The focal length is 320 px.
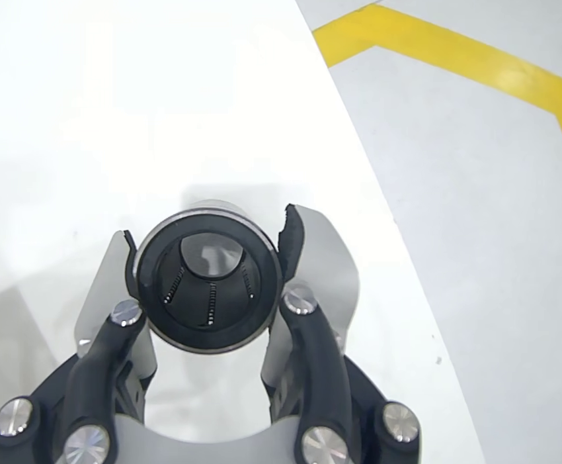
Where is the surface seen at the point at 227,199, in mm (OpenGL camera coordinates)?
(-31, 18, -175)

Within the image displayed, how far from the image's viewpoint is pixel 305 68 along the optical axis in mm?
176

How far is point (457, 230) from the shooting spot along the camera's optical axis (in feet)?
2.803

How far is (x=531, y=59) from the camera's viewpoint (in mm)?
868

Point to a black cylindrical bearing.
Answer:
(208,286)

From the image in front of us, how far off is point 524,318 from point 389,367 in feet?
2.960

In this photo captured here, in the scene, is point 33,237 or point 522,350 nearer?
point 33,237

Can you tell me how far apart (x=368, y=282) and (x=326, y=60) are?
0.754m

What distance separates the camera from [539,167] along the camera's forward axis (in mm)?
880

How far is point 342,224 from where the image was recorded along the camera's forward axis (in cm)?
18.6

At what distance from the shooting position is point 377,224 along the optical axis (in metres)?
0.189

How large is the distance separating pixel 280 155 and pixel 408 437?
0.460 feet

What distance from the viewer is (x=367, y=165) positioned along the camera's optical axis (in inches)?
7.30

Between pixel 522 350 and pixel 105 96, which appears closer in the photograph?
pixel 105 96

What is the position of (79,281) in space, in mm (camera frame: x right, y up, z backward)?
(-118, -29, -164)

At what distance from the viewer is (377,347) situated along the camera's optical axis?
7.70 inches

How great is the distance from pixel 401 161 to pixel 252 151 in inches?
28.79
